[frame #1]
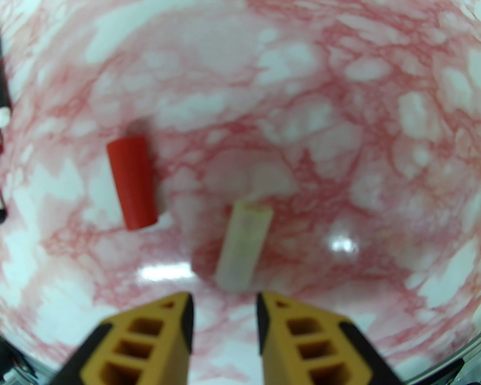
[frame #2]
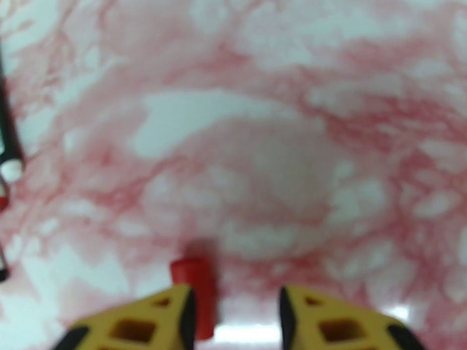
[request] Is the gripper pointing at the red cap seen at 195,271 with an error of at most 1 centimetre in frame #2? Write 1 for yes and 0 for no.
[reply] 0
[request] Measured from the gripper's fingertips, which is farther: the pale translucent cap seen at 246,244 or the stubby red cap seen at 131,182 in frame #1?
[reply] the stubby red cap
